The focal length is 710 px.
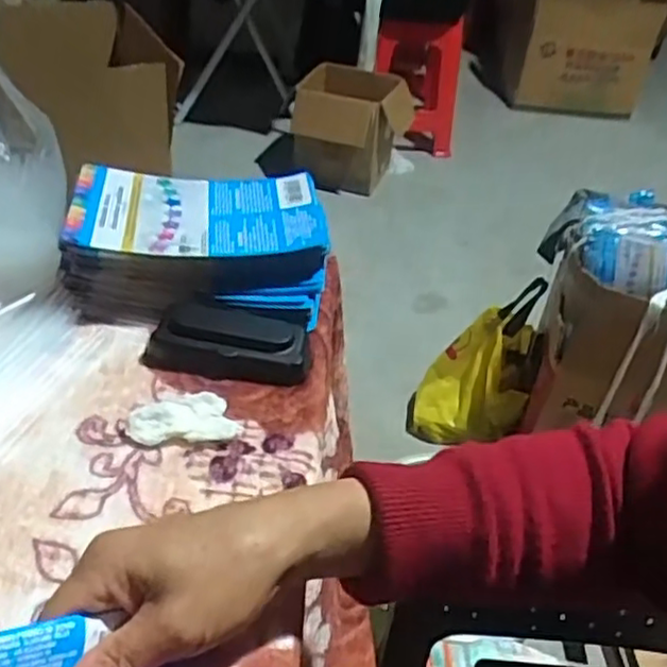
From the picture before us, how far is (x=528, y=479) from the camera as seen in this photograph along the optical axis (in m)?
0.369

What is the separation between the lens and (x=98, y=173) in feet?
1.764

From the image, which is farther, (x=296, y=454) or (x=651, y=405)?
(x=651, y=405)

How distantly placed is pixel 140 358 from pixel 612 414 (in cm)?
100.3

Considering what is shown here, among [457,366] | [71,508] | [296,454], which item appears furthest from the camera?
[457,366]

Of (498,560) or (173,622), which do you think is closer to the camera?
(173,622)

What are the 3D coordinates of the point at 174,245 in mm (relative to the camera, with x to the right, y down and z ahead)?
(-112, -62, 497)

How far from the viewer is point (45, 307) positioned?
1.610 feet

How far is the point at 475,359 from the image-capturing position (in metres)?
1.490

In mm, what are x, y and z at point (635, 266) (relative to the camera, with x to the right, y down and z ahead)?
(522, -117, 1220)

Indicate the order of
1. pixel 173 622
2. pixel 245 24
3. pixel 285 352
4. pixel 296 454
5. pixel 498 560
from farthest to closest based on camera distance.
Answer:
pixel 245 24
pixel 285 352
pixel 296 454
pixel 498 560
pixel 173 622

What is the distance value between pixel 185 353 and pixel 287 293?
0.088 metres

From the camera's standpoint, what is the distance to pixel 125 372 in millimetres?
475

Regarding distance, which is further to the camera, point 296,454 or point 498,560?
point 296,454

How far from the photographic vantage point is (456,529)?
346 millimetres

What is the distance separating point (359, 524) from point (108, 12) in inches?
60.49

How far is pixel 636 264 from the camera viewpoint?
1.221 m

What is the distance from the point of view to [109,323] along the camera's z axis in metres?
0.512

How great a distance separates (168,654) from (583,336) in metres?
1.093

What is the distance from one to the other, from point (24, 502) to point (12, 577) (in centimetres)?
4.7

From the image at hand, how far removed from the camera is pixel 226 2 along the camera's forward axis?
2019mm

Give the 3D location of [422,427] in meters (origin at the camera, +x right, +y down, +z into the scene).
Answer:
(0.192, 0.204, 1.532)

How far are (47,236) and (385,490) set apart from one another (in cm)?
28.6
